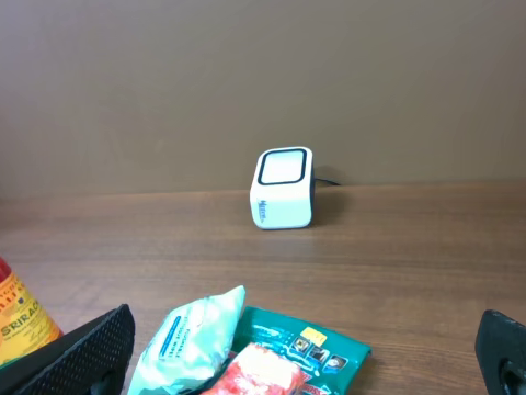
[request] For the gripper to distance itself from the bottle located at (8, 327), does it need to move left or right?
a. right b. left
[reply] a
[request] Left or right: which way does the bottle located at (8, 327) travel to reach the green pouch located at (329, 356) in this shot?
a. left b. right
[reply] b
[request] Considering only down and up in the image, which one backs the gripper off from the bottle located at (8, 327)?
a. up b. down
[reply] a
[request] After the gripper moves 7 cm in its pointing direction, are the fingertips short of the point level with the green pouch located at (329, 356)?
a. No b. Yes
[reply] b
